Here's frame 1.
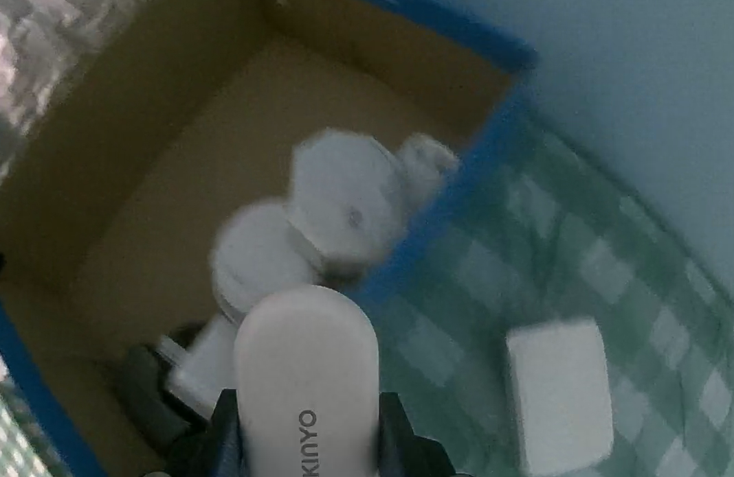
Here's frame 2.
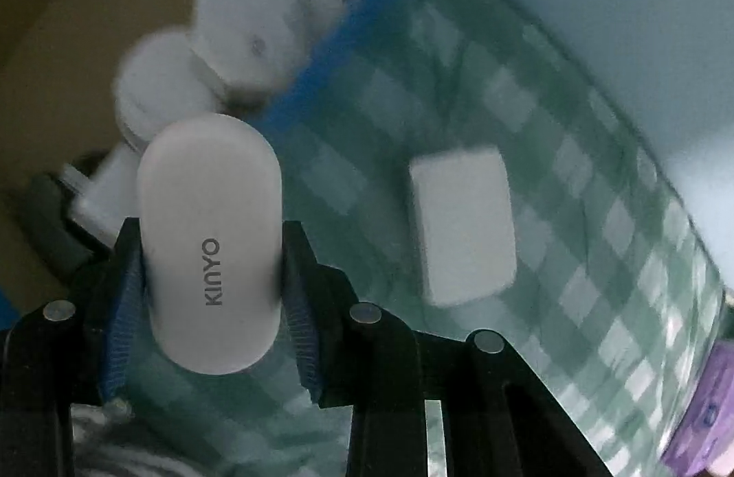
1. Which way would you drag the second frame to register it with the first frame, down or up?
down
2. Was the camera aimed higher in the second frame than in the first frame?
no
